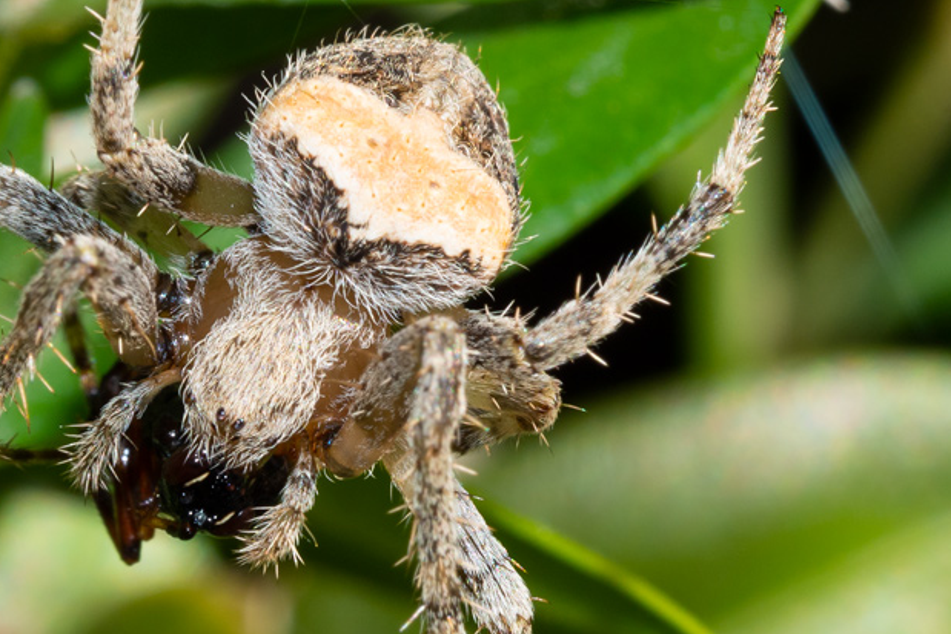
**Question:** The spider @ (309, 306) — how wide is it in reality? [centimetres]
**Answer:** 1.5

